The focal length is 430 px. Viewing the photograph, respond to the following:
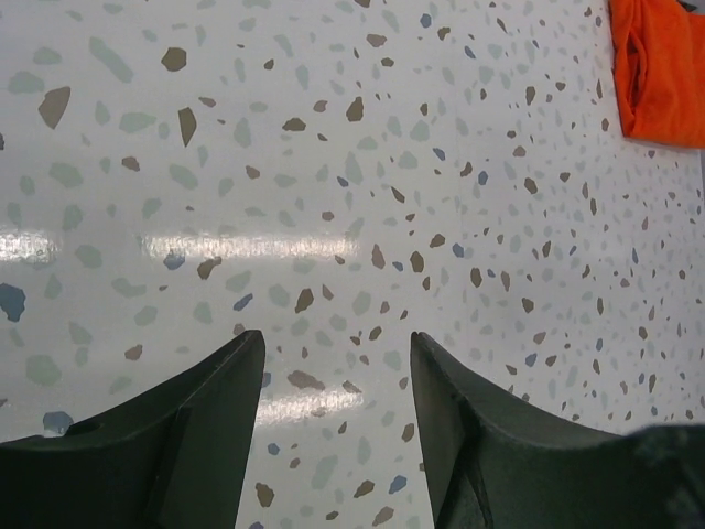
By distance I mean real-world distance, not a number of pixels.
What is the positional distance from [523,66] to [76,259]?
46.1cm

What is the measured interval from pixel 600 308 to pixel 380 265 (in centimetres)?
31.3

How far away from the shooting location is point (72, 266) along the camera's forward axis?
25.2 cm

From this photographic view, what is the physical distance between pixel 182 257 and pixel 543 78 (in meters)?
0.434

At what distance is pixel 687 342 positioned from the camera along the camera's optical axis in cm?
60.7

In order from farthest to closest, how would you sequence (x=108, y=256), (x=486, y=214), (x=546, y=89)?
(x=546, y=89) > (x=486, y=214) > (x=108, y=256)

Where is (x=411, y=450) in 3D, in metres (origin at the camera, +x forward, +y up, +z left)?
(0.363, -0.155, -0.044)

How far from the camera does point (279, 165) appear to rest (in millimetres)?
320

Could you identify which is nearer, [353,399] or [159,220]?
[159,220]

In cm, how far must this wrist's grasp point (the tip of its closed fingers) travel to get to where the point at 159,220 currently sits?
18.6

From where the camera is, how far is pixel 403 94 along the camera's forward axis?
0.382m

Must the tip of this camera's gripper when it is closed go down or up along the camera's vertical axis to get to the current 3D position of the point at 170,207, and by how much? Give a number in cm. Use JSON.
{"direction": "up", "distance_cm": 6.4}

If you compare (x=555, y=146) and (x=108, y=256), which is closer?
(x=108, y=256)

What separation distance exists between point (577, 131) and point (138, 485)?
567mm

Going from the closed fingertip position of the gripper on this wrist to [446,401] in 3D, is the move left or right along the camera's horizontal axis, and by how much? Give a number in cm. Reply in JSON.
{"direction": "right", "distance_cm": 2.7}

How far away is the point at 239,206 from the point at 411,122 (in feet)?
0.579

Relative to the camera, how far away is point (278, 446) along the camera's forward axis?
0.307m

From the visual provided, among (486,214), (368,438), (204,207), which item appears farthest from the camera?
(486,214)

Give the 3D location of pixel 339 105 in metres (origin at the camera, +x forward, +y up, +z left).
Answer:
(0.349, 0.132, 0.016)

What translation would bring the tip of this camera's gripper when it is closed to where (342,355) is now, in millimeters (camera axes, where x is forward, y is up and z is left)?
(188, -44, 6)

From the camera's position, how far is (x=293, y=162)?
326 mm

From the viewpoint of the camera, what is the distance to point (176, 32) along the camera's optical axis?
289 millimetres

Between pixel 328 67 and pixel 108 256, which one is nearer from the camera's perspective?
pixel 108 256

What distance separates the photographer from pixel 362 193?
35.5 centimetres

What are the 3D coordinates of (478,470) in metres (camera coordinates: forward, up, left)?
(0.069, -0.033, -0.019)

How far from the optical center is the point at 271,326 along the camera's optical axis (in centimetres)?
31.0

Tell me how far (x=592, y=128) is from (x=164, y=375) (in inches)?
21.11
